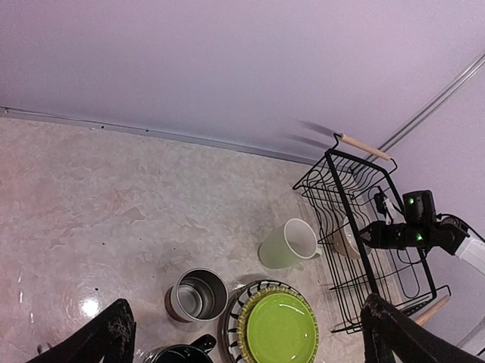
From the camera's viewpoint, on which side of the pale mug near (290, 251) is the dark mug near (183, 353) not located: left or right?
right
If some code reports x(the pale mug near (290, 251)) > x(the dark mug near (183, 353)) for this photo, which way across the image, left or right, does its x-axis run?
right
